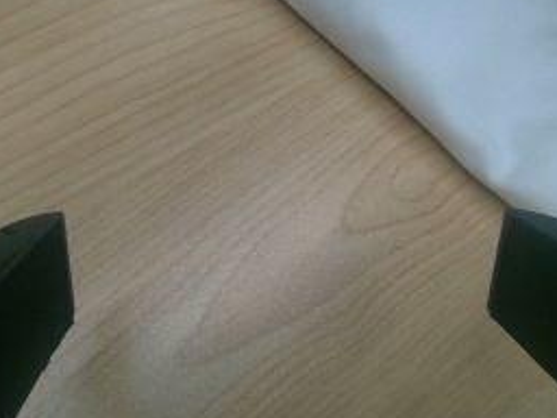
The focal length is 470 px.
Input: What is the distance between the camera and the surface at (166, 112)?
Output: roughly 15 centimeters
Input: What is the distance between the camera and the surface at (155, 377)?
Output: roughly 11 centimeters
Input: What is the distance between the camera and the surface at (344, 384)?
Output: roughly 12 centimeters
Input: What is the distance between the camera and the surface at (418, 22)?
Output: roughly 15 centimeters
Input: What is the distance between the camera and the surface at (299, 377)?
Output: roughly 12 centimeters
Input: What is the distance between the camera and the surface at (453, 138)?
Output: roughly 14 centimeters
